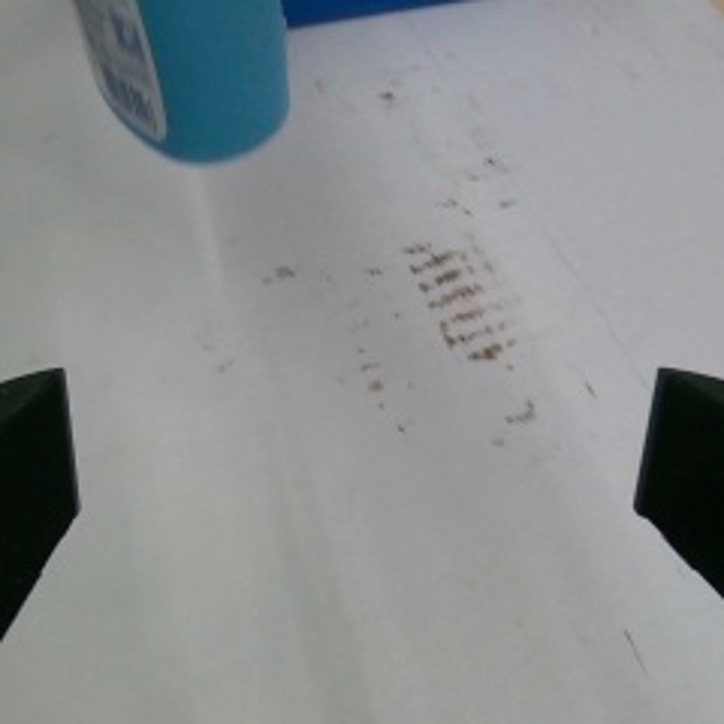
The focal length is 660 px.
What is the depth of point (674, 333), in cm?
30.4
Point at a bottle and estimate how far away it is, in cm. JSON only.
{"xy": [185, 52], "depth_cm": 13.6}
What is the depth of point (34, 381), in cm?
9.0
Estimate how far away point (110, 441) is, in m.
0.28
